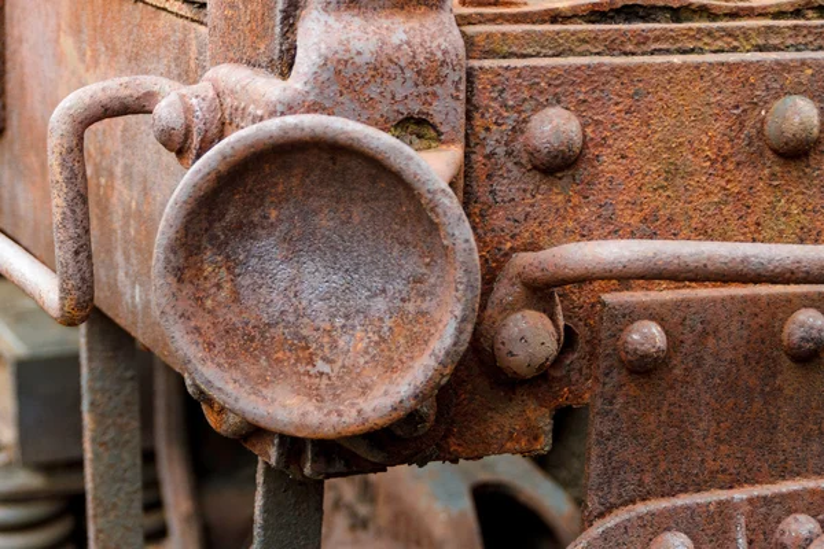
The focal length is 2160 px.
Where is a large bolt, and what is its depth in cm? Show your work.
Position in the image: (526, 343)
Opposite edges: (508, 375), (544, 314)
Span in pixels = √((544 - 508)² + (375 - 314)²) = 71 px
Actual span ≈ 3.7 cm
Distance = focal length × actual span / span in pixels = 2160 × 3.7 / 71 = 112.6 cm
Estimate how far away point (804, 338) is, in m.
1.188
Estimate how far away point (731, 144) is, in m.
1.184
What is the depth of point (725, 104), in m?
1.179
